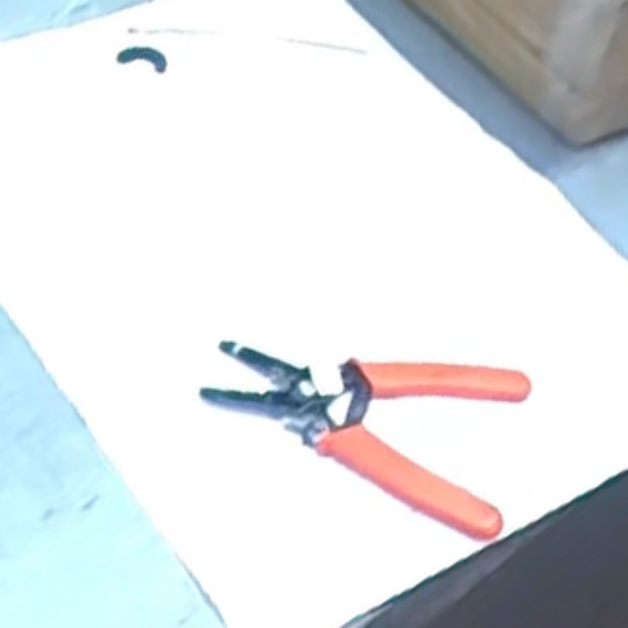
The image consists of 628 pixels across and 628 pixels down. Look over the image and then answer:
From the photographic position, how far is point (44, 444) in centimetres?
65.5

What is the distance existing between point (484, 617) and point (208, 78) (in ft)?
1.888

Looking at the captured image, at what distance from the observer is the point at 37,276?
72.6 cm

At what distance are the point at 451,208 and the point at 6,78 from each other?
0.896 feet

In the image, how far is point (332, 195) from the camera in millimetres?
800

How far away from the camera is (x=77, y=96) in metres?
0.838

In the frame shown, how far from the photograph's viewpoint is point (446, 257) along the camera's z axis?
76.9cm

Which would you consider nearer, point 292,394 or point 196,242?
point 292,394

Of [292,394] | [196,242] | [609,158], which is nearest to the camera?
[292,394]

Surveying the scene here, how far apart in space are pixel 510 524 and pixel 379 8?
0.410m

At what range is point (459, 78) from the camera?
0.885m

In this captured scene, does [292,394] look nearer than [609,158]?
Yes

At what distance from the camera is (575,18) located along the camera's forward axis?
0.807m

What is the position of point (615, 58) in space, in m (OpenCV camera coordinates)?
(0.170, -0.145, 0.803)

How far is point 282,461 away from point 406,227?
0.175 metres

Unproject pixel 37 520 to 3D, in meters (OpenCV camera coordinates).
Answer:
(-0.122, 0.091, 0.630)

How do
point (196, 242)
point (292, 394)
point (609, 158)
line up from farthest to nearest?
point (609, 158) → point (196, 242) → point (292, 394)

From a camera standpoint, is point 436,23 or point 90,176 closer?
point 90,176

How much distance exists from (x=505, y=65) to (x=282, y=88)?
139 millimetres

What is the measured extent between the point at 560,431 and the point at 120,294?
0.747ft

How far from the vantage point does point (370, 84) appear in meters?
0.889

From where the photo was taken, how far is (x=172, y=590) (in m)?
0.612

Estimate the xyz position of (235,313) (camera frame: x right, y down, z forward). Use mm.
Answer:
(-39, -1, 711)
